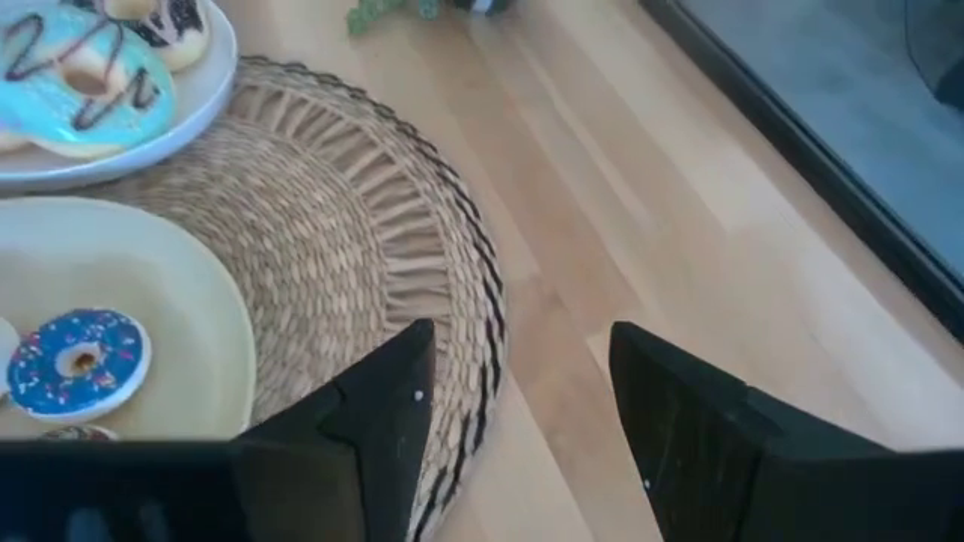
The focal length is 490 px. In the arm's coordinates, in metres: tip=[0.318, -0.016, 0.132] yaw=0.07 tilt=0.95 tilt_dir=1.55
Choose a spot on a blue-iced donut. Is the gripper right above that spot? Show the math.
Blue-iced donut: at (82, 359)
Where the gripper would land: (466, 479)
Gap right in the picture ≈ -0.166 m
Gap up in the picture ≈ 0.037 m
Picture right, in the arm's axes = (cos(yaw), sin(yaw)) = (cos(0.07), sin(0.07)) = (0.998, 0.070)
Picture up, in the arm's axes = (-sin(yaw), cos(yaw)) = (-0.070, 0.998)
Move = gap right × picture right + gap up × picture up = -0.166 × (0.998, 0.070) + 0.037 × (-0.070, 0.998) = (-0.168, 0.025) m
Goal = tip + move = (0.318, -0.016) + (-0.168, 0.025) = (0.150, 0.009) m
Length of the move = √((-0.168)² + 0.025²) = 0.170 m
Lined up (within 0.02 m)? 0.170 ≥ 0.02, so no
